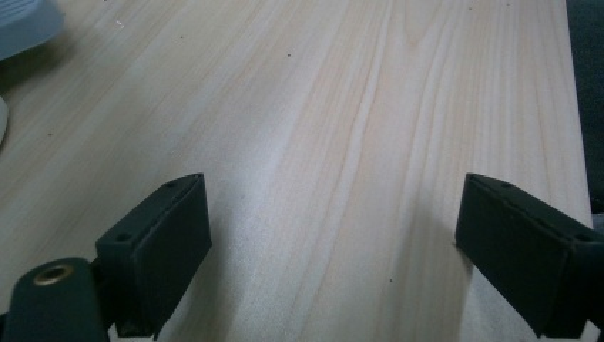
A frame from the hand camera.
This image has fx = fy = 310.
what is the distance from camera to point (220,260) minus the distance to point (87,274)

5 cm

